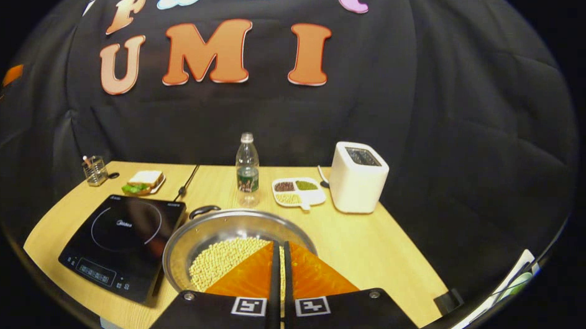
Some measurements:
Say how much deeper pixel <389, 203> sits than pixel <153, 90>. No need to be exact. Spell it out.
Thirty-five centimetres

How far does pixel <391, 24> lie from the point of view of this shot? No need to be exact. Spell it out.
Sixty-four centimetres

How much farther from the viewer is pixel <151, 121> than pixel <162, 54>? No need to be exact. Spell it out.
Twelve centimetres

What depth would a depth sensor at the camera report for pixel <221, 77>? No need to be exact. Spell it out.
Sixty-four centimetres

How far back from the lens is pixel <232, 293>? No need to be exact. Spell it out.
Eight centimetres

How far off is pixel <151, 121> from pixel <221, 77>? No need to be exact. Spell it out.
Thirty-six centimetres

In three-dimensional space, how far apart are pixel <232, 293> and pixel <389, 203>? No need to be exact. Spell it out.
One hundred four centimetres

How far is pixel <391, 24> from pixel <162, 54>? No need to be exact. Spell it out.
One hundred six centimetres

